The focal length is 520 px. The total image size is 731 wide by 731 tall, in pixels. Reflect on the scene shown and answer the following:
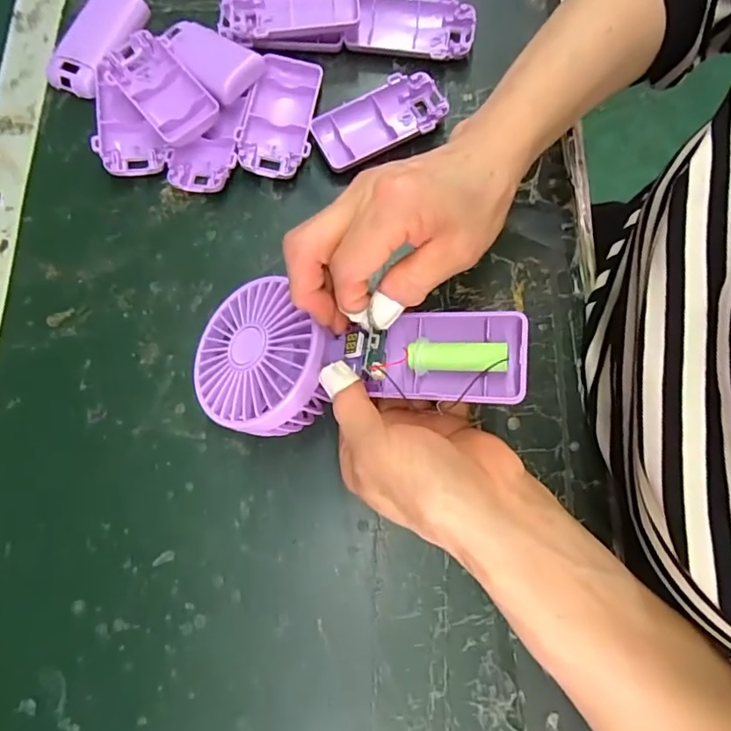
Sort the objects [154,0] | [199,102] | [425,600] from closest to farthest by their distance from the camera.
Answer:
[425,600]
[199,102]
[154,0]

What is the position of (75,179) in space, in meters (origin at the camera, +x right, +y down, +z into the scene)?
(-0.212, -0.136, 0.369)

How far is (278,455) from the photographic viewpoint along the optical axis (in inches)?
12.54

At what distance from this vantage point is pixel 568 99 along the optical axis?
0.26m

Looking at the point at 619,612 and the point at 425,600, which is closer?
the point at 619,612

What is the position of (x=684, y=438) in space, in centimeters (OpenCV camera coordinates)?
(13.2, 3.0, 21.7)

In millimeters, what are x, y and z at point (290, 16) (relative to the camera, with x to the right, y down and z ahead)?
(-57, -263, 383)

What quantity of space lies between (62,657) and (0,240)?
27.6 cm

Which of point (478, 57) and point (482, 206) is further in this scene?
point (478, 57)

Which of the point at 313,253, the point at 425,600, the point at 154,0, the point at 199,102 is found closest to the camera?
the point at 313,253

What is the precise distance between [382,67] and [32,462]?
37.1 centimetres

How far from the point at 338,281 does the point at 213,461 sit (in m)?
0.15

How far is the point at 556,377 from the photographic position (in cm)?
33.1

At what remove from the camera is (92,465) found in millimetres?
318

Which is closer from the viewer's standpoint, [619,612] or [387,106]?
[619,612]

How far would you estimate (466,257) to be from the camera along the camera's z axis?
0.24 metres

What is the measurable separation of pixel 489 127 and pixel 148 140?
25.4 centimetres

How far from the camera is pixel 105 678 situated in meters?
0.29

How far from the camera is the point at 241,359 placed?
277 millimetres

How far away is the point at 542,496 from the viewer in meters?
0.23

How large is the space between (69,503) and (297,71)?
1.098 feet

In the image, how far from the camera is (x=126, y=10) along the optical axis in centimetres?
39.7

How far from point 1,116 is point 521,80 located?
1.240ft
